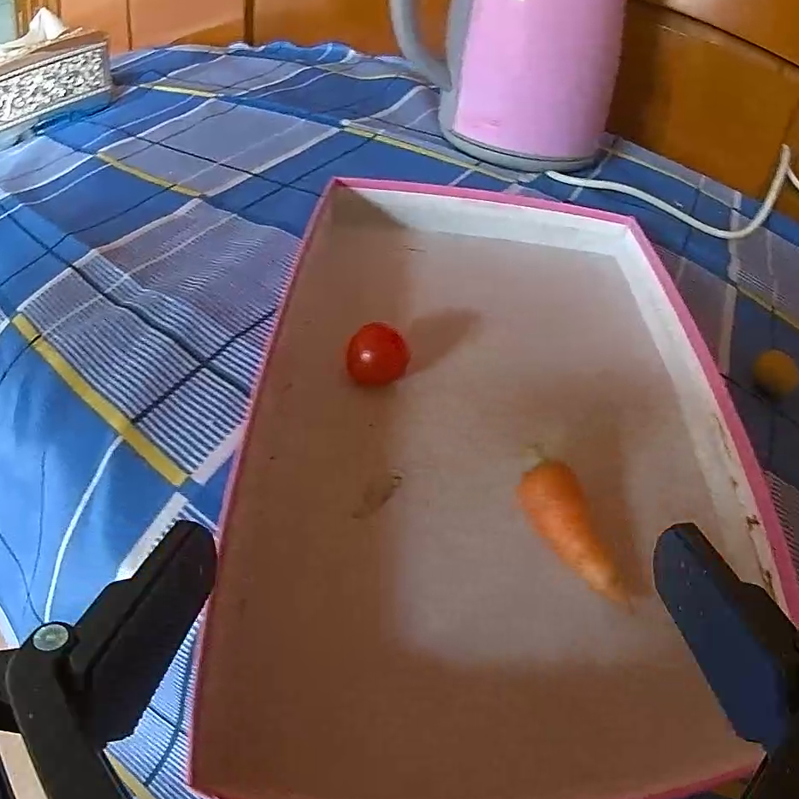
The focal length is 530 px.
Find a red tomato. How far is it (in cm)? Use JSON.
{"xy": [378, 354], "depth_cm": 20.3}
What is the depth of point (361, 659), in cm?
13.9
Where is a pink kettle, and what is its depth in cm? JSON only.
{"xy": [535, 18], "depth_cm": 30.8}
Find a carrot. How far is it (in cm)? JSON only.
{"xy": [554, 505], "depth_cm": 17.3}
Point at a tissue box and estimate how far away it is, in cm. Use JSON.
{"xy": [26, 72], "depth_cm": 35.2}
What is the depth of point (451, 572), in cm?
16.2
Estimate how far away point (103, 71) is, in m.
0.429
